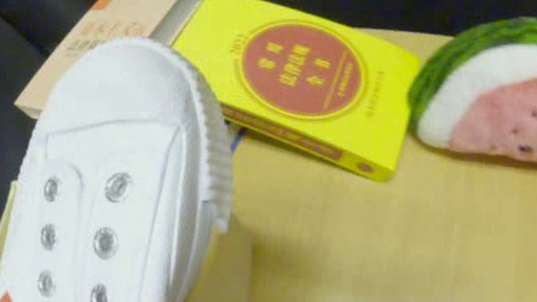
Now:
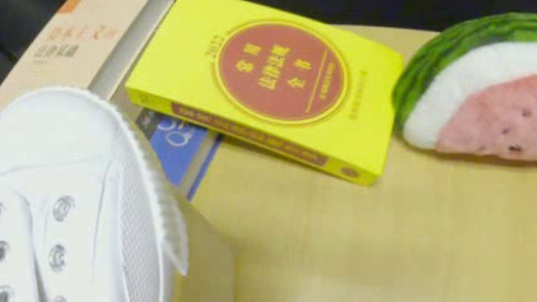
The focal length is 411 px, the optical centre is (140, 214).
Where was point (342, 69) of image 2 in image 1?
[360, 69]
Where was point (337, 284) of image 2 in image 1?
[347, 278]
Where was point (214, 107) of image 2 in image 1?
[236, 101]
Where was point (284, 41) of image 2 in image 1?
[305, 41]
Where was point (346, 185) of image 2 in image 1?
[361, 180]
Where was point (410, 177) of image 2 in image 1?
[423, 175]
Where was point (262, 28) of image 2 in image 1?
[285, 28]
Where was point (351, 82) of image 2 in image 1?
[369, 81]
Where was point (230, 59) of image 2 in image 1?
[253, 56]
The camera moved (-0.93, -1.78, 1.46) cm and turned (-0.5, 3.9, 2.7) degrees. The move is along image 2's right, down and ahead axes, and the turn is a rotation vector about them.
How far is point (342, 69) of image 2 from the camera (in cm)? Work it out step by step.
Same point in image 1: (360, 69)
Lens distortion: too large to triangulate
Depth ≈ 36.1 cm
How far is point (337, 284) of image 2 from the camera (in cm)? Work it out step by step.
Same point in image 1: (347, 278)
Lens distortion: too large to triangulate
Depth ≈ 34.1 cm
